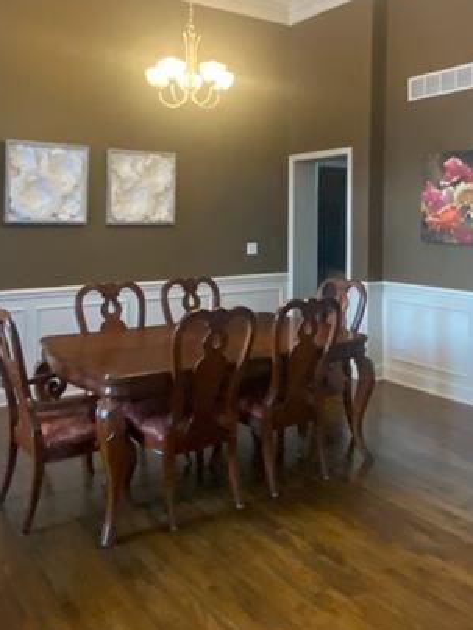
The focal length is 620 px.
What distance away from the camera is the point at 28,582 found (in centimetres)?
261

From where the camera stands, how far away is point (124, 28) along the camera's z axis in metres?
5.00

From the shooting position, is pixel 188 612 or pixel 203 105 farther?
pixel 203 105

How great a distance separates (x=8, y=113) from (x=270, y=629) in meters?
3.96

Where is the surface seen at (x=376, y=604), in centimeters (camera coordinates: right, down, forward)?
(53, 107, 247)

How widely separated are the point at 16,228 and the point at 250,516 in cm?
293

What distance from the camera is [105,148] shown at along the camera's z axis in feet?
16.6

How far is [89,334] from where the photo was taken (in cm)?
378

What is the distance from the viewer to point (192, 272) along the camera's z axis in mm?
5705

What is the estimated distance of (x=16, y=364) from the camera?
9.32 ft

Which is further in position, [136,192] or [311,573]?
[136,192]

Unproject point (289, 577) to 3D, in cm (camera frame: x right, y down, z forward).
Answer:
(21, 104, 264)

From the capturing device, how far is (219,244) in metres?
5.83

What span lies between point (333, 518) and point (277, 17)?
186 inches

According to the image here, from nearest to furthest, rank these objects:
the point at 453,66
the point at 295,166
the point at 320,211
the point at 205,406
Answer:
1. the point at 205,406
2. the point at 453,66
3. the point at 295,166
4. the point at 320,211

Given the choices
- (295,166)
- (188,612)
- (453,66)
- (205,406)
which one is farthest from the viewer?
(295,166)

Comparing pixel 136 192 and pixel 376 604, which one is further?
pixel 136 192

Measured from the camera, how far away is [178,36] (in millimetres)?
5310

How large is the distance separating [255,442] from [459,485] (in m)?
1.21

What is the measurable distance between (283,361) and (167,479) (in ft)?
2.76

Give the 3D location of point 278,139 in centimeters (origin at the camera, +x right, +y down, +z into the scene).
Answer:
(42, -177, 602)

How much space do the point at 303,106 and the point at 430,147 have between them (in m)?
1.46

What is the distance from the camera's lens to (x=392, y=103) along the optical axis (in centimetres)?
525
